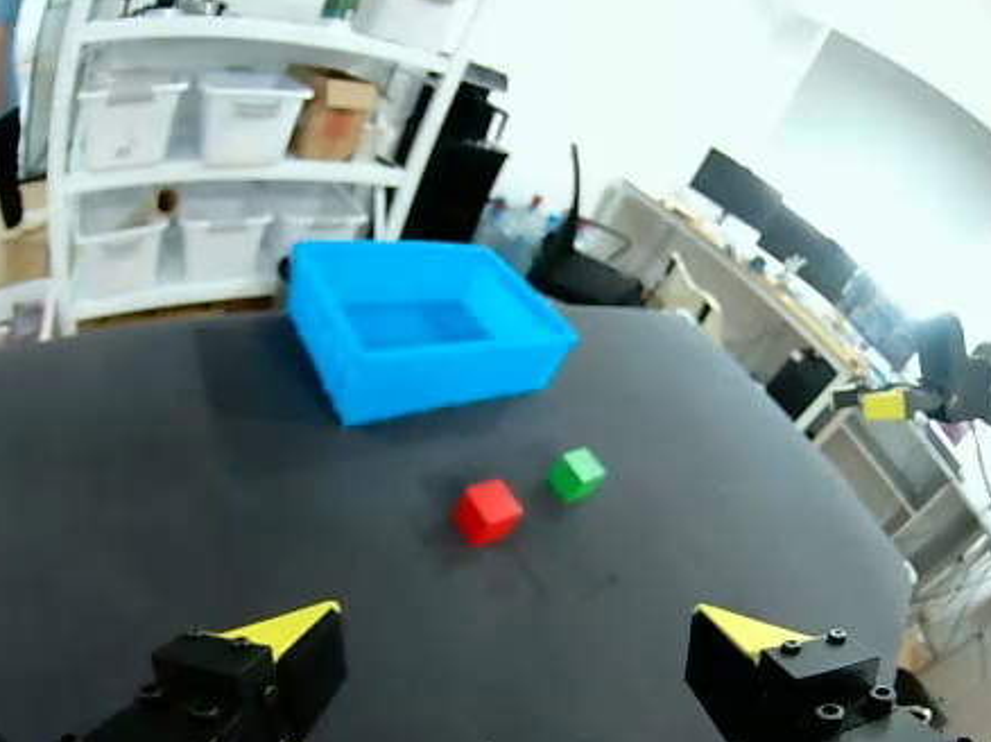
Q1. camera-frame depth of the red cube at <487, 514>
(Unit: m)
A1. 0.308 metres.

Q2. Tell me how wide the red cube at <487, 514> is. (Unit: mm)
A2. Something like 44 millimetres.

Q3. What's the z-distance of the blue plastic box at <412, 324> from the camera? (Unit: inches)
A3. Close to 18.4 inches.

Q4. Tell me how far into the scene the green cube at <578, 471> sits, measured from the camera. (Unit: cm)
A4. Close to 37.8 centimetres.

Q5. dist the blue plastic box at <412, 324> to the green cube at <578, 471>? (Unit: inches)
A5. Looks like 9.0 inches.

